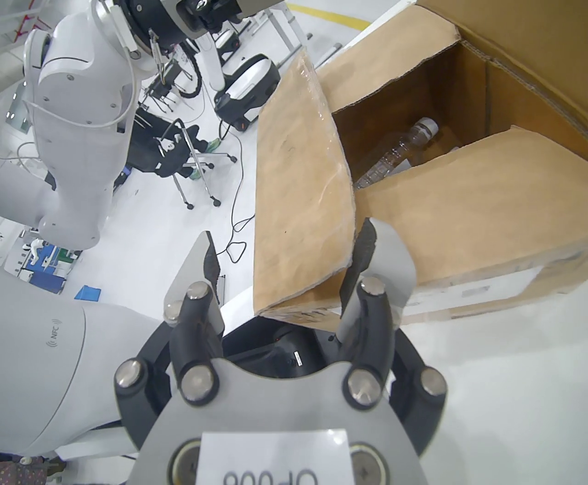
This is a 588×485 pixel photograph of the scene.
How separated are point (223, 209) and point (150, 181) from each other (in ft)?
7.606

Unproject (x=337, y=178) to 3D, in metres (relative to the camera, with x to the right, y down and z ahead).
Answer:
(0.032, -0.034, 0.132)

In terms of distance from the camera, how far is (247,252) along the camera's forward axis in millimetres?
1428

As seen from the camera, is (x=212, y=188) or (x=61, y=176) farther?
(x=212, y=188)

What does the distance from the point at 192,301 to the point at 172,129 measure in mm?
1937

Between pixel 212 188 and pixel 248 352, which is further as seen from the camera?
pixel 212 188

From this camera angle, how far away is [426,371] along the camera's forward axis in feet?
0.225

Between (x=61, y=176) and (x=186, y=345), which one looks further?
(x=61, y=176)

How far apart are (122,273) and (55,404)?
2.907 m

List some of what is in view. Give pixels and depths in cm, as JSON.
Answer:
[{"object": "bottle", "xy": [396, 151], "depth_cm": 28.7}]

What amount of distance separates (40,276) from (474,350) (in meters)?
5.399

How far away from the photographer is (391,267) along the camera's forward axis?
3.39 inches

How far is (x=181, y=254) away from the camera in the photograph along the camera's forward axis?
197.2 centimetres

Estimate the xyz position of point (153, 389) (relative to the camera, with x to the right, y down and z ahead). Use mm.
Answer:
(-40, 48, 66)

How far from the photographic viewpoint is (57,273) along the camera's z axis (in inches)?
148.90

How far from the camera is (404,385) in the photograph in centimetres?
7.1

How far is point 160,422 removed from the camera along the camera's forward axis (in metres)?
0.050

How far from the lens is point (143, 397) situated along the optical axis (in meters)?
0.062
